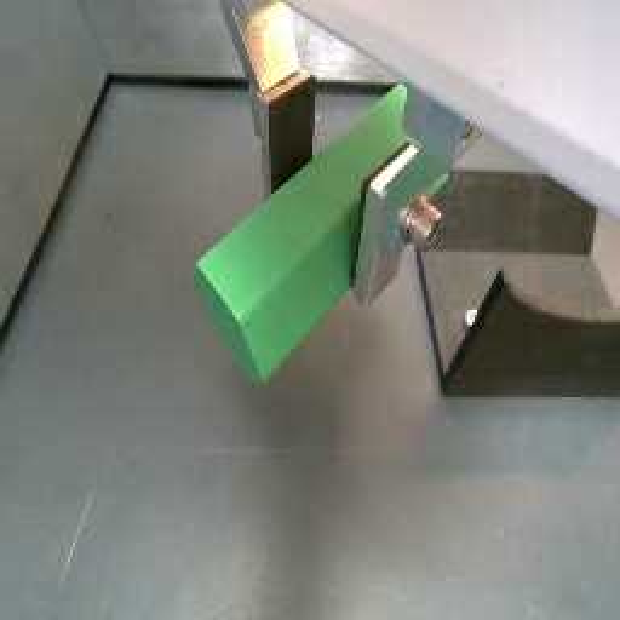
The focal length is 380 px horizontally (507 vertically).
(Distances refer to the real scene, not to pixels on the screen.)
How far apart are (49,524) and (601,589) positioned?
0.255 metres

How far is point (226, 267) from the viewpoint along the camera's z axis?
0.128 m

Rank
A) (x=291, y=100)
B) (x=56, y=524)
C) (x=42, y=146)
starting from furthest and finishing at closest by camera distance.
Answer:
(x=42, y=146), (x=56, y=524), (x=291, y=100)

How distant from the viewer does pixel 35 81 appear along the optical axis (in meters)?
0.267

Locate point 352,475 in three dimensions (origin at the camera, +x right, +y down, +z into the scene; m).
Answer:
(0.025, 0.062, 0.190)

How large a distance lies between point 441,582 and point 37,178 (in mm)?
299

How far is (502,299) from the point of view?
0.517 feet

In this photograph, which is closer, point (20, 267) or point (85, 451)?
point (85, 451)

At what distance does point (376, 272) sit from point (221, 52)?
0.884ft

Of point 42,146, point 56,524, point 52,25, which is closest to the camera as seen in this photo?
point 56,524

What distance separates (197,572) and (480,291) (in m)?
0.199

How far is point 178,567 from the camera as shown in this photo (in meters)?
0.169

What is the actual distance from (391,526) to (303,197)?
123 mm

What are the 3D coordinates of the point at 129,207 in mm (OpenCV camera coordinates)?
(-123, -56, 268)

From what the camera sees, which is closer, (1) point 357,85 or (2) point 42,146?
(2) point 42,146

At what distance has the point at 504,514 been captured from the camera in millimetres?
184

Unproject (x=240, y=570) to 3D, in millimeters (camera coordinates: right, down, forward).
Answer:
(-28, 87, 169)

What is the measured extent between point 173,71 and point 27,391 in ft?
0.762

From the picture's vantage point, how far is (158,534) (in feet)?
0.573

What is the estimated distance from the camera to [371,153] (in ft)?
0.488

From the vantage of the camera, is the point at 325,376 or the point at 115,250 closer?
the point at 325,376

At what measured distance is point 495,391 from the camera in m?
0.209

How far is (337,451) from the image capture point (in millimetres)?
196
